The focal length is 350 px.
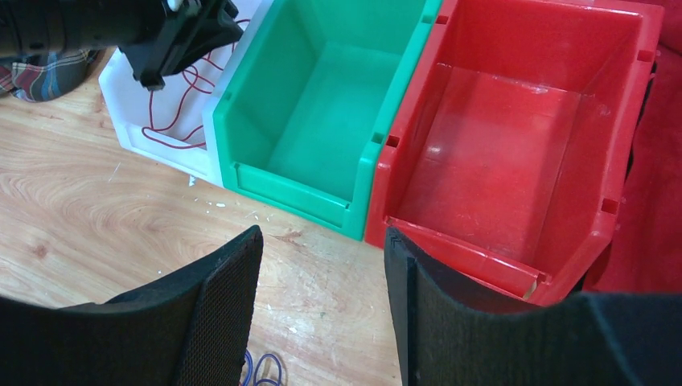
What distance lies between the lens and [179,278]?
8.9cm

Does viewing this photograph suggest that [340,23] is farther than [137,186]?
No

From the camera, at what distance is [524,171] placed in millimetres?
254

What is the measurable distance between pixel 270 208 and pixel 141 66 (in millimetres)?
139

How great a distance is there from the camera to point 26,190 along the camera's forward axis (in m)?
0.370

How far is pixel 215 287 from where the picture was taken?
0.091 m

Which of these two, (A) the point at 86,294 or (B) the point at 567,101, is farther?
(A) the point at 86,294

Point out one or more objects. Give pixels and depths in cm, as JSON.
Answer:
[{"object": "red bin", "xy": [499, 137], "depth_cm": 26.6}, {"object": "green bin", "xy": [322, 88], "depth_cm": 31.6}]

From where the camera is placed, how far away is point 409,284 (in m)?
0.097

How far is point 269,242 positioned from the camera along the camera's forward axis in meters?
0.287

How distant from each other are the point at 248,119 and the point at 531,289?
0.724ft

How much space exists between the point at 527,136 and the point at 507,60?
0.195 feet

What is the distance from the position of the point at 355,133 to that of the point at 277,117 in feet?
0.223

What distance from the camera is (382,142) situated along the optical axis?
204 millimetres

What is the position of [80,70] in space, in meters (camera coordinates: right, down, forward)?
(-0.291, -0.136, 0.387)

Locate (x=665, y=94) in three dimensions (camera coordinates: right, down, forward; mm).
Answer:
(222, -65, 232)

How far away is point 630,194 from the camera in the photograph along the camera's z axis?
0.680ft

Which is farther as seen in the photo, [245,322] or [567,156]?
[567,156]
